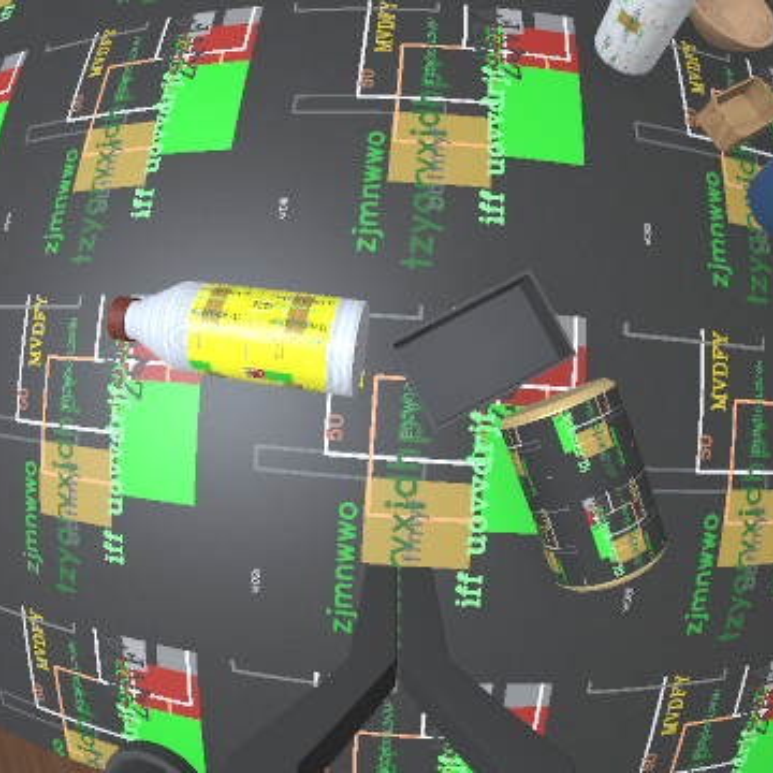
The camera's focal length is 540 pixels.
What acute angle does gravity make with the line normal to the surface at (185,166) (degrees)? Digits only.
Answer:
0
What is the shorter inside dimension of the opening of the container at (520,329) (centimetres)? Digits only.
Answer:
6
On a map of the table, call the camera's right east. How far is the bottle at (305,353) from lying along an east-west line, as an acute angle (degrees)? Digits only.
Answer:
8
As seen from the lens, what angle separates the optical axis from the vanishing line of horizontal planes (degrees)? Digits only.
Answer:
86
